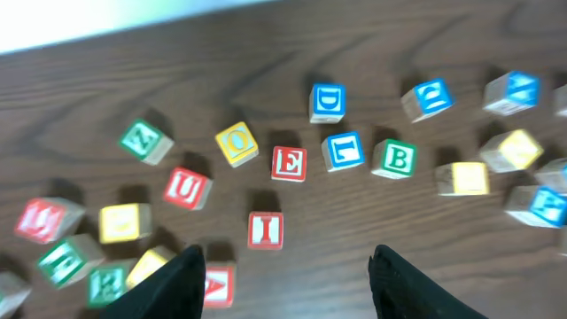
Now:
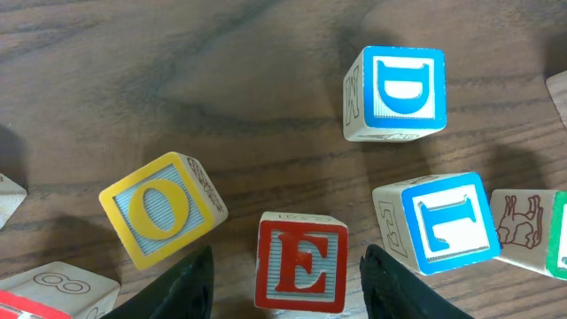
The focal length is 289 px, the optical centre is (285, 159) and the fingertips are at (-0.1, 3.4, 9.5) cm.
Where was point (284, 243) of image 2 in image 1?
[282, 154]
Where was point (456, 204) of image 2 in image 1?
[348, 143]
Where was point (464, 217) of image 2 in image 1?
[350, 147]
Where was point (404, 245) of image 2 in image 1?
[327, 158]
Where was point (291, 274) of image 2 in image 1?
[285, 165]
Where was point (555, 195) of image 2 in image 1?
[386, 140]
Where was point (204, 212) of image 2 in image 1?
[254, 143]
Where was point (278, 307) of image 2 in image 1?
[280, 177]
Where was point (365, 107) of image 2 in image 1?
[314, 107]
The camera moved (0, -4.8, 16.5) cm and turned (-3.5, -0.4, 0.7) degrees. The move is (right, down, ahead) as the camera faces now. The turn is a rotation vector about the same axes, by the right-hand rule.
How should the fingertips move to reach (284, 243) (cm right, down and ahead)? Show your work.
Match in image 1: (282, 154)
Lens distortion: small
With the camera's turn undone = (282, 154) rotated by (3.5, 0.4, -0.7) degrees = (284, 136)
Shift in y = 136 - 243 = -107 px
Pixels from centre = 136 - 159 = -23 px
Depth = (focal length × move down - pixels from centre × move ahead) / shift = (289 × (-4.8) - (-23) × 16.5) / (-107) = (-1387.2 - (-379.5)) / (-107) = -1007.7 / (-107) = 9.4 cm
Right of the camera = (x - centre x) × depth / focal length = (284 - 285) × 9.4 / 289 = 0.0 cm
Down from the camera = (y - centre y) × depth / focal length = (243 - 159) × 9.4 / 289 = 2.7 cm
Offset = (right, down, depth) - fingertips = (0.0, 2.7, 9.4) - (-0.1, 3.4, 9.5) = (0.1, -0.7, -0.1) cm
Is that point where the fingertips would close? yes
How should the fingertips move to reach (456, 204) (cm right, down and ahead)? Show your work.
Match in image 1: (348, 143)
Lens distortion: small
With the camera's turn undone = (348, 143) rotated by (3.5, 0.4, -0.7) degrees = (350, 124)
Shift in x = 350 - 456 = -106 px
Pixels from centre = 350 - 285 = 65 px
Depth = (focal length × move right - pixels from centre × move ahead) / shift = (289 × 0 - 65 × 16.5) / (-106) = (0 - 1072.5) / (-106) = -1072.5 / (-106) = 10.1 cm
Right of the camera = (x - centre x) × depth / focal length = (456 - 285) × 10.1 / 289 = 6.0 cm
Down from the camera = (y - centre y) × depth / focal length = (204 - 159) × 10.1 / 289 = 1.6 cm
Offset = (right, down, depth) - fingertips = (6.0, 1.6, 10.1) - (-0.1, 3.4, 9.5) = (6.1, -1.8, 0.6) cm
Is that point where the fingertips would close? no
